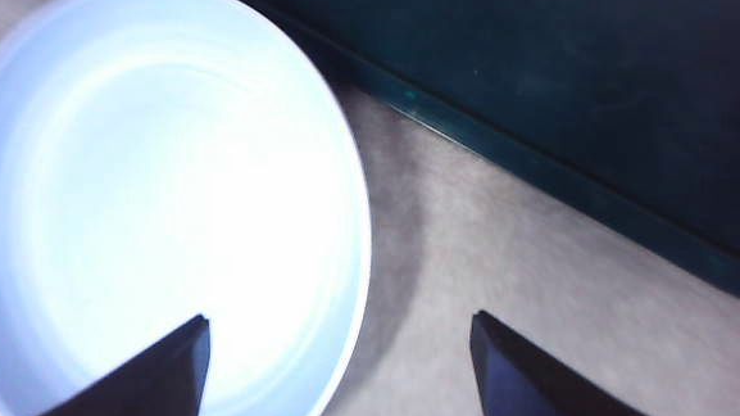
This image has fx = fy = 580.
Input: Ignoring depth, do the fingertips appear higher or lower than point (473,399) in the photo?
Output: Higher
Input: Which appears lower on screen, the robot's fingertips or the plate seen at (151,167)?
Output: The robot's fingertips
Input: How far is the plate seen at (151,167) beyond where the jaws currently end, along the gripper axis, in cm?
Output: 13.6 cm
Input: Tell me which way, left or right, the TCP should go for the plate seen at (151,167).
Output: Left
